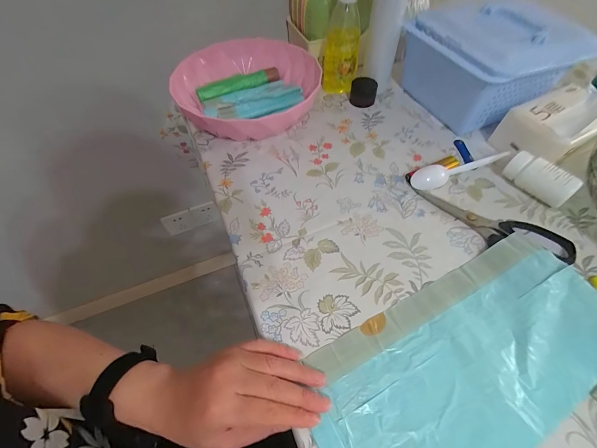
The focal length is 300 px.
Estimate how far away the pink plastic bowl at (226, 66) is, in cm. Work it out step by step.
Edge pixels: (169, 93), (320, 84)
Real size across the view ≈ 25.7 cm
Apparent size = √((320 − 169)² + (93 − 84)²) = 151 px
Distance from the camera = focal length × real size ÷ apparent size = 300 × 25.7 ÷ 151 = 51.1 cm
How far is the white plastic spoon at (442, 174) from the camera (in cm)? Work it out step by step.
Edge pixels: (410, 184), (510, 151)
Real size across the view ≈ 14.8 cm
Apparent size = √((510 − 410)² + (184 − 151)²) = 105 px
Distance from the camera = focal length × real size ÷ apparent size = 300 × 14.8 ÷ 105 = 42.3 cm
